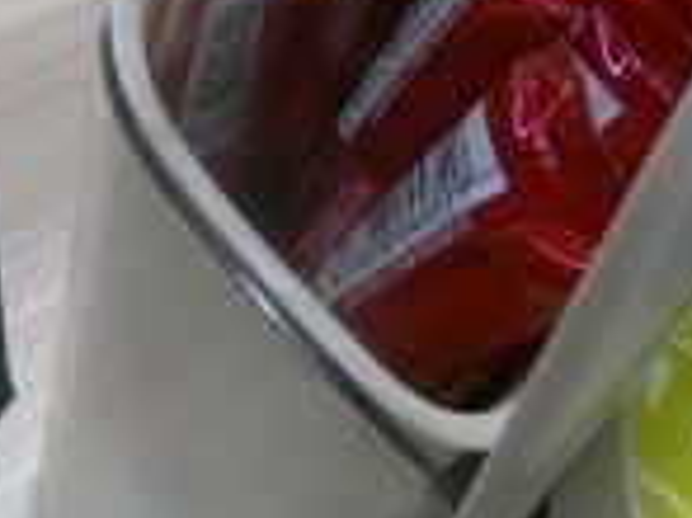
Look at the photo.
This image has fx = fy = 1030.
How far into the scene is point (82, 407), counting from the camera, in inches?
I'd say 6.4 inches.

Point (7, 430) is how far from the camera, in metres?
Looks like 0.222 metres.

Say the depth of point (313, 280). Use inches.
That's 5.3 inches.

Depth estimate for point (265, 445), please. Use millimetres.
About 116 millimetres from the camera.

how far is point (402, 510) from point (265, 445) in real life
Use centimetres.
Somewhere around 2.0 centimetres.

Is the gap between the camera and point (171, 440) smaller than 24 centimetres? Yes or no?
yes

